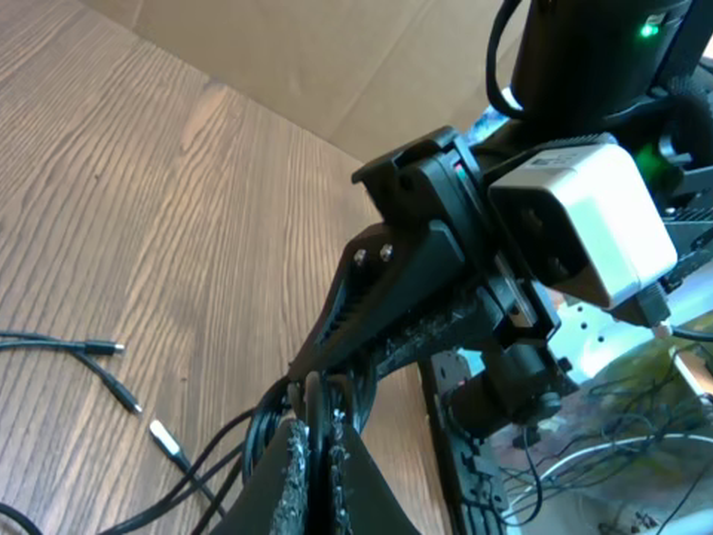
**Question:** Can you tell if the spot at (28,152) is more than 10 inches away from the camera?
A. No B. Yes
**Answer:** B

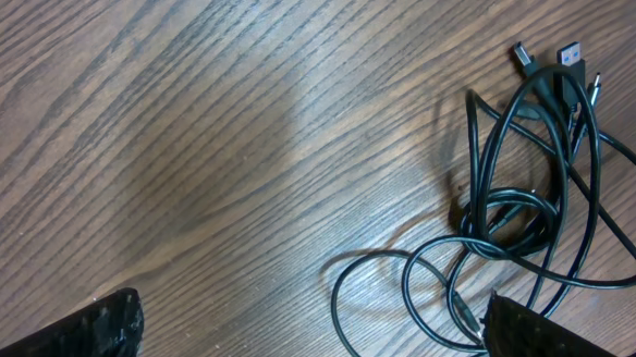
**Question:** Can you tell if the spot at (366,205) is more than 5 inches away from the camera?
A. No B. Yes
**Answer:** B

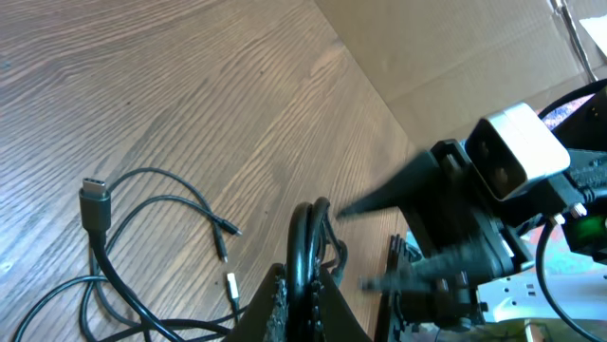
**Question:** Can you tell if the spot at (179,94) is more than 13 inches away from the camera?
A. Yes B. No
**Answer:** A

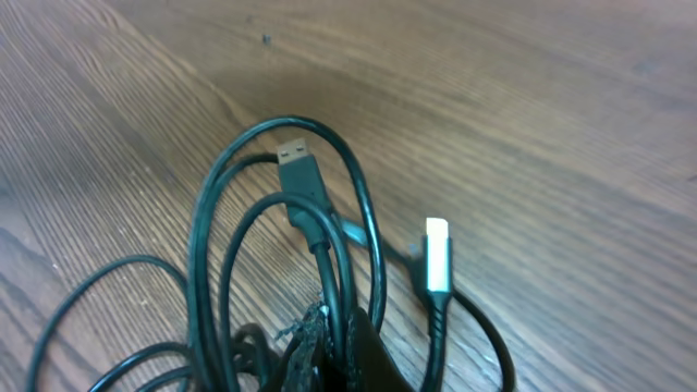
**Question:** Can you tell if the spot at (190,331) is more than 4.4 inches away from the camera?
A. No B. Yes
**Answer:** B

